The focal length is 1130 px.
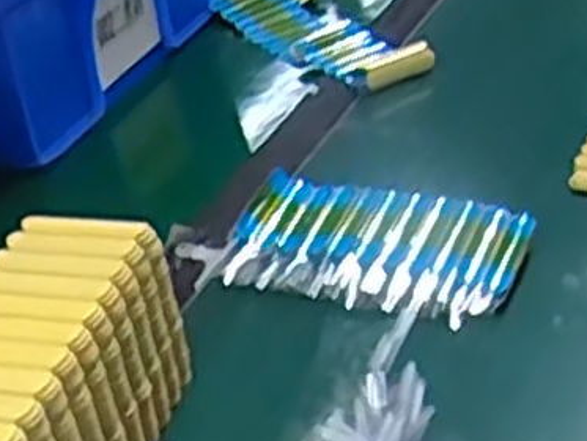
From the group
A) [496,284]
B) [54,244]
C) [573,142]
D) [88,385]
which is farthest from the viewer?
[573,142]

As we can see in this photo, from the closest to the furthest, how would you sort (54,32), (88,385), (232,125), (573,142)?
(88,385), (573,142), (54,32), (232,125)

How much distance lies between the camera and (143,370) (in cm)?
53.9

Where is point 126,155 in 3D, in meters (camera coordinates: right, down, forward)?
(-0.136, -0.053, 0.938)

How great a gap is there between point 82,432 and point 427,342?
0.614 feet

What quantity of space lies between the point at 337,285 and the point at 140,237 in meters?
0.142

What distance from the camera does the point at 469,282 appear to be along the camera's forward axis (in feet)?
2.021

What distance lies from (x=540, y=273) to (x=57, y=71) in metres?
0.405

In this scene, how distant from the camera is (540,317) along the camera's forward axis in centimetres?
61.5

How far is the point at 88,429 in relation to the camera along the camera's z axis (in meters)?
0.488

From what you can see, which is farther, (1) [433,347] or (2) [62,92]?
(2) [62,92]

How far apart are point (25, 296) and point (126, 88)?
45.3 centimetres

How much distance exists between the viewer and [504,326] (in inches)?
23.82

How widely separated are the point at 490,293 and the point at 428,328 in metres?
0.050

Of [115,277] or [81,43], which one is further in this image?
[81,43]

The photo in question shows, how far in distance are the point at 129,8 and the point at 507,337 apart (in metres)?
0.492

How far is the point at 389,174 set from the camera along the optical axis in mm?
818

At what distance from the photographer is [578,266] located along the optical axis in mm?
649

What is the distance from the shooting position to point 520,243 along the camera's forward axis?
639mm

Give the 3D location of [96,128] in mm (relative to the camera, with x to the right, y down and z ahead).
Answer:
(-154, -72, 906)

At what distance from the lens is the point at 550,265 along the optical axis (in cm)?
64.8

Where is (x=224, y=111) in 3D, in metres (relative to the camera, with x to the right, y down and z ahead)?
(-0.063, -0.101, 1.054)

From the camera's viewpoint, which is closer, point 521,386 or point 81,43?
point 521,386
